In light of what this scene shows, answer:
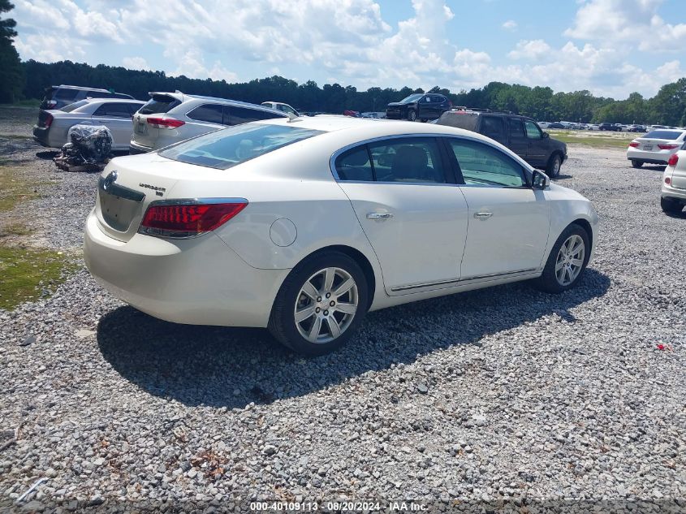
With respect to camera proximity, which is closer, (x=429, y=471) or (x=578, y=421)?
(x=429, y=471)

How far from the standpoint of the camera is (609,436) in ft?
11.3

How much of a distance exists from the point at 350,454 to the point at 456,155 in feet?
9.41

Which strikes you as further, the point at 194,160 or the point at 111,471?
the point at 194,160

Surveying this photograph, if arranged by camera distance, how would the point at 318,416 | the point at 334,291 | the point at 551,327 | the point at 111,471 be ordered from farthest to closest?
the point at 551,327, the point at 334,291, the point at 318,416, the point at 111,471

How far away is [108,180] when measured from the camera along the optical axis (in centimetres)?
418

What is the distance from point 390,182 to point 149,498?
2.78m

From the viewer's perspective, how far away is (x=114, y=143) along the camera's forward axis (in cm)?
1573

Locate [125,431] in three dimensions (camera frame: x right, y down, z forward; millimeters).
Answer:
(-1170, 938, 3172)

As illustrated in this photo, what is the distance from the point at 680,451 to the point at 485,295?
8.59 ft

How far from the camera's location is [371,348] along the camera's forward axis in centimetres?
444

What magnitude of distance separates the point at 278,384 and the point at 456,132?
2.73m

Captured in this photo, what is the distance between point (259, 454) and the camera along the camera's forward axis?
3068mm

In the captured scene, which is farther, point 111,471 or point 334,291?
point 334,291

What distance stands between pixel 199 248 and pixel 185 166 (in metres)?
0.82

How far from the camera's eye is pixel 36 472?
2818mm

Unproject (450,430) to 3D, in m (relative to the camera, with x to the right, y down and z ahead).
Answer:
(0.62, 1.00, 3.40)

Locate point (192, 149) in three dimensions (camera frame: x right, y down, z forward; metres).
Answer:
(-1.17, -0.84, 4.60)

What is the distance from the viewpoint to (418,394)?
3.81 meters

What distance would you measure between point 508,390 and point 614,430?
2.20 ft

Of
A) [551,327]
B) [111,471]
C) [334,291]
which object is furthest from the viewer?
[551,327]

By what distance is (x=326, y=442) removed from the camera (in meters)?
3.23

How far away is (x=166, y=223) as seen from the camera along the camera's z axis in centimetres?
364
